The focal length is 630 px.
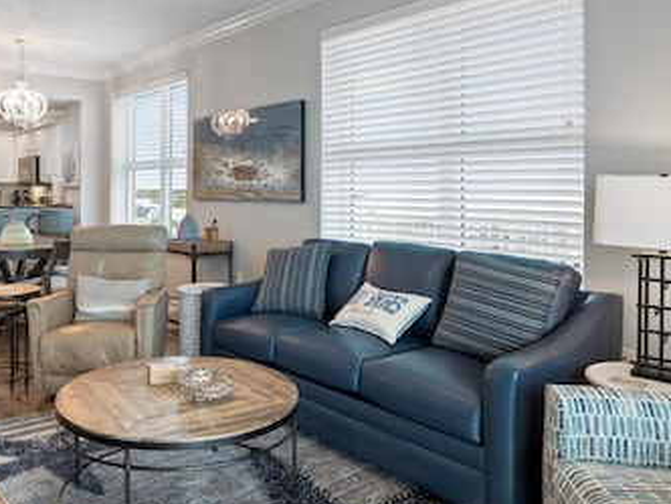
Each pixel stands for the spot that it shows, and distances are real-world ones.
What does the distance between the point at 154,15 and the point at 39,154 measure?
14.9 ft

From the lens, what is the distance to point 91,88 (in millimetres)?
6901

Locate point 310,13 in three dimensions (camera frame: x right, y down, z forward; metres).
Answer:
(-0.19, -1.74, 4.42)

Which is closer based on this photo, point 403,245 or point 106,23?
point 403,245

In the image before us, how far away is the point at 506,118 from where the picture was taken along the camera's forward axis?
11.3 ft

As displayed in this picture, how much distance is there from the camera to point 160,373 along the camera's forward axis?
8.46 feet

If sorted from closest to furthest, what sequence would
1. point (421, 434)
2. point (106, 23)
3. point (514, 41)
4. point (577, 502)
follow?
1. point (577, 502)
2. point (421, 434)
3. point (514, 41)
4. point (106, 23)

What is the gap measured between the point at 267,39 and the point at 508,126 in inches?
87.0

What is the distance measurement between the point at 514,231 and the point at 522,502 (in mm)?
1445

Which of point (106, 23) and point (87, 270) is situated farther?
point (106, 23)

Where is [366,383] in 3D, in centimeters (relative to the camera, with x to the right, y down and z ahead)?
(12, 56, 287)

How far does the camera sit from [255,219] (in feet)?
16.5

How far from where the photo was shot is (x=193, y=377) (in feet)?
8.07

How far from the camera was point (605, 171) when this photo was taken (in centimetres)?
311

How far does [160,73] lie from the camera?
19.7 ft

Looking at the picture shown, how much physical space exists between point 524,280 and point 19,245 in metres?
3.58

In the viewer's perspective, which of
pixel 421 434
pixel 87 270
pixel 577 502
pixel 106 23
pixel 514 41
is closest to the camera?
pixel 577 502

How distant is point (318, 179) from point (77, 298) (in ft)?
6.01

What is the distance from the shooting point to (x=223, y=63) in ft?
17.2

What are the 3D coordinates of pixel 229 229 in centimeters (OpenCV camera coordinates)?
(-92, -20, 529)

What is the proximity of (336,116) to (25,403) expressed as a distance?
2694 mm

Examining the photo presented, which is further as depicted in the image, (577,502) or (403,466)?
(403,466)

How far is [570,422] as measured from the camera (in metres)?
2.15
